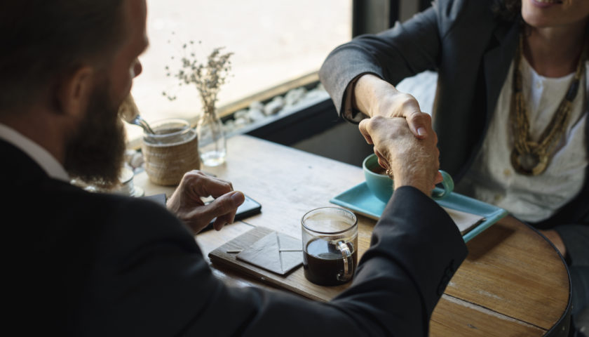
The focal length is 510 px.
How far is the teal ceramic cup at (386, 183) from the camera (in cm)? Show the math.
Opposite edges: (362, 165), (454, 189)
Physical size ≈ 22.7 cm
Size in pixels = √((454 - 362)² + (189 - 165)²) = 95 px
Depth = focal length · physical size / size in pixels = 510 · 22.7 / 95 = 121.9 cm
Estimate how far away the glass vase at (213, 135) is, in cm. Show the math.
Opposite edges: (208, 110), (215, 166)
Physical size ≈ 17.7 cm
Size in pixels = √((215 - 208)² + (166 - 110)²) = 56 px
Depth = focal length · physical size / size in pixels = 510 · 17.7 / 56 = 161.2 cm
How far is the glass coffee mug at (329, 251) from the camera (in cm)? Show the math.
Opposite edges: (329, 206), (329, 286)
Physical size ≈ 15.1 cm
Size in pixels = 286 - 206 = 80 px
Depth = focal length · physical size / size in pixels = 510 · 15.1 / 80 = 96.3 cm
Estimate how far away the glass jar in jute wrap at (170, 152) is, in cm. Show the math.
Opposite edges: (170, 119), (170, 186)
Physical size ≈ 18.8 cm
Size in pixels = 186 - 119 = 67 px
Depth = focal length · physical size / size in pixels = 510 · 18.8 / 67 = 143.1 cm
